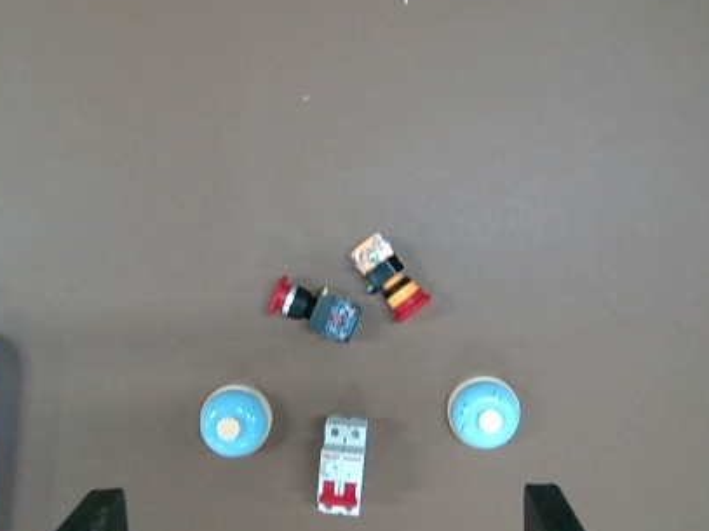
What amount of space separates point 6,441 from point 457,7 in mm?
580

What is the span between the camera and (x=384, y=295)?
595 millimetres

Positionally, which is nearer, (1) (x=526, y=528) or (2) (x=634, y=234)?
(1) (x=526, y=528)

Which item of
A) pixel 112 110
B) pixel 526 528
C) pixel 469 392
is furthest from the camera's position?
pixel 112 110

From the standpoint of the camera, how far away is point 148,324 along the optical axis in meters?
0.629

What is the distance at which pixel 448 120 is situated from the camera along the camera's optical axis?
0.609 meters

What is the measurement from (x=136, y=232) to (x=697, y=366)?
20.71 inches

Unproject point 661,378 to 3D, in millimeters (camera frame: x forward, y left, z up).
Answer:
(602, -277, -102)

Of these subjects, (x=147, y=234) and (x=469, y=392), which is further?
(x=147, y=234)

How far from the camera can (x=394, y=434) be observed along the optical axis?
61.9 cm

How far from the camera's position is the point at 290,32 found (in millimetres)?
615

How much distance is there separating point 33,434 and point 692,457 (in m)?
0.606

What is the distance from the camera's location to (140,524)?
0.633 meters

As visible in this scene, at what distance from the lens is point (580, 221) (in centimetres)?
60.4

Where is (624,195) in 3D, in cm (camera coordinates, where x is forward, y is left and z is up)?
(60.1, -24.4, 6.3)

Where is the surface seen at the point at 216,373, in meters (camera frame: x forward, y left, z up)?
(0.627, 0.127, -0.099)

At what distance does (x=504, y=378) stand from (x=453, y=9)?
33.9 centimetres

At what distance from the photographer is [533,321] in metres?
0.609

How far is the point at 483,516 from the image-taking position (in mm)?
615

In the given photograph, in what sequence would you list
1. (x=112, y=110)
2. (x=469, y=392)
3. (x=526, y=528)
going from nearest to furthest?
(x=526, y=528)
(x=469, y=392)
(x=112, y=110)

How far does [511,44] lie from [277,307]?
31.6 cm

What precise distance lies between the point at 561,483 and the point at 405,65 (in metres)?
0.406
